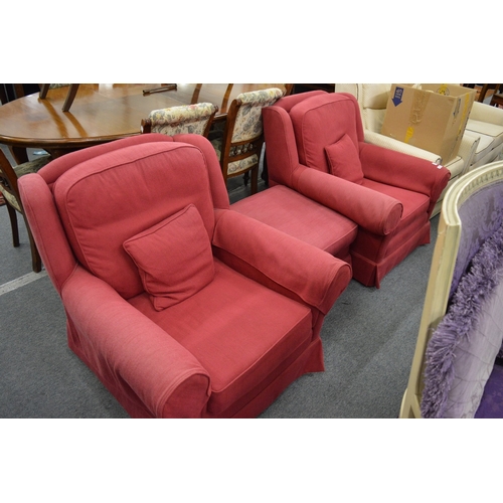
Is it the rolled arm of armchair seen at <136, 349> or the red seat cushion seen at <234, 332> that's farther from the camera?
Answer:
The red seat cushion, I'd say.
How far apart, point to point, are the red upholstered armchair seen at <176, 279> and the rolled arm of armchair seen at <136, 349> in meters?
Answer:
0.40 m
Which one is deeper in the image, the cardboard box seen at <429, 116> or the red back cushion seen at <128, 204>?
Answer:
The cardboard box, I'd say.
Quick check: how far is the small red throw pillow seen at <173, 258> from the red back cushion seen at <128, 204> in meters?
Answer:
Straight line: 0.23 m.
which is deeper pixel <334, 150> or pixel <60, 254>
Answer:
It's pixel <334, 150>.
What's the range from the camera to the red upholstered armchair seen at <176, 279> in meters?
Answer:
That's 1.89 m.
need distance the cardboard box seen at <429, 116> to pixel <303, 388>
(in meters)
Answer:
Around 1.59 m, point to point.
